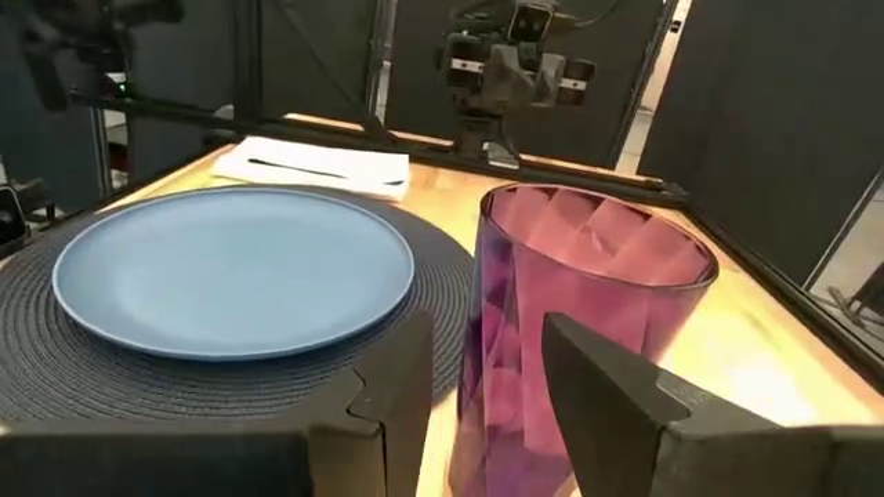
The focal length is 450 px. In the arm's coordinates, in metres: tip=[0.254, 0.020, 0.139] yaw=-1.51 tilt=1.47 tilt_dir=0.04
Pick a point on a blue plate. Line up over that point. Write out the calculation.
Blue plate: pixel (231, 274)
Where the gripper would land: below the picture
Gap right in the picture ≈ -0.162 m
Gap up in the picture ≈ 0.227 m
Picture right, in the arm's axes = (cos(yaw), sin(yaw)) = (cos(-1.51), sin(-1.51)) = (0.061, -0.998)
Picture up, in the arm's axes = (-sin(yaw), cos(yaw)) = (0.998, 0.061)
Move = gap right * picture right + gap up * picture up = -0.162 * (0.061, -0.998) + 0.227 * (0.998, 0.061) = (0.217, 0.176) m
New position = tip + move = (0.254, 0.020) + (0.217, 0.176) = (0.471, 0.196) m
Distance to move = sqrt(0.217^2 + 0.176^2) = 0.279 m
Already lined up (within 0.02 m)? 0.279 >= 0.02, so no
